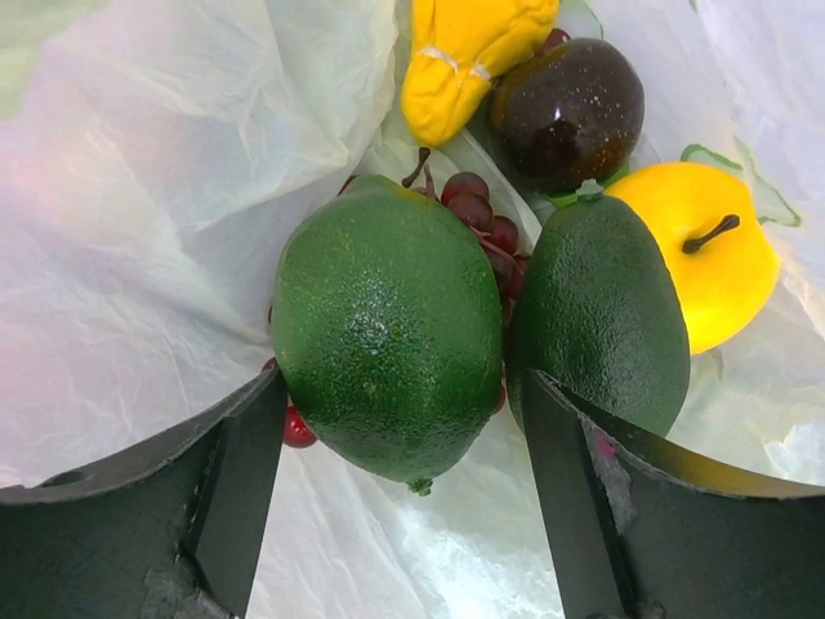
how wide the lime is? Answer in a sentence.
The breadth of the lime is about 0.07 m.
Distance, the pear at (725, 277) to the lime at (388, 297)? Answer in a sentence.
Taking depth into account, the pear and the lime are 0.12 m apart.
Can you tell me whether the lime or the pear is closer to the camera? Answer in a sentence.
Of the pear and the lime, the one nearer the lens is the lime.
